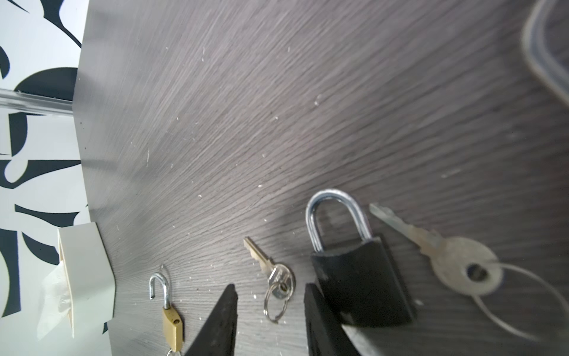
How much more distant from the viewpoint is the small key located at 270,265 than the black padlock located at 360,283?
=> 44mm.
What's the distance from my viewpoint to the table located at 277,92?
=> 108mm.
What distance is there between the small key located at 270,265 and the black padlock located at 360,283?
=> 57mm.
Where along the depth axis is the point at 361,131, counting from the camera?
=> 82mm.
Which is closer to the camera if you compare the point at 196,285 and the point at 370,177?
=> The point at 370,177.
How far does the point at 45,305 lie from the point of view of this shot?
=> 382mm.
